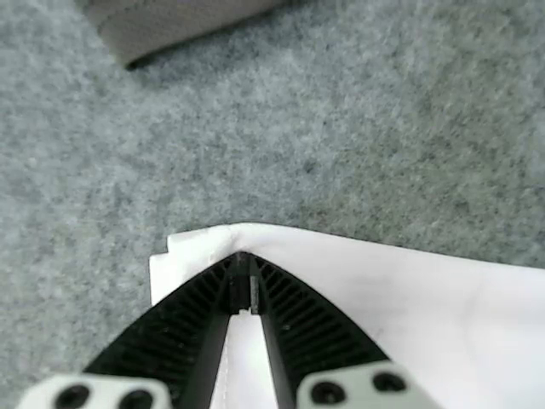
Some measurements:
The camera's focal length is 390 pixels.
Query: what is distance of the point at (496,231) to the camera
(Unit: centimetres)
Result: 12.2 cm from the camera.
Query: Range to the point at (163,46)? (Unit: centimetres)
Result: Maybe 9.7 cm.
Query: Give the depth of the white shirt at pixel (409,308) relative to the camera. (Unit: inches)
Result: It's roughly 4.9 in from the lens.
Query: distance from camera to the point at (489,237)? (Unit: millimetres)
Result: The point at (489,237) sits about 122 mm away.
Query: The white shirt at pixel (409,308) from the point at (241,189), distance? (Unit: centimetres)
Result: 6.6 cm or so.
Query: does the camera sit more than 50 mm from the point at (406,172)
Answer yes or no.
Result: yes
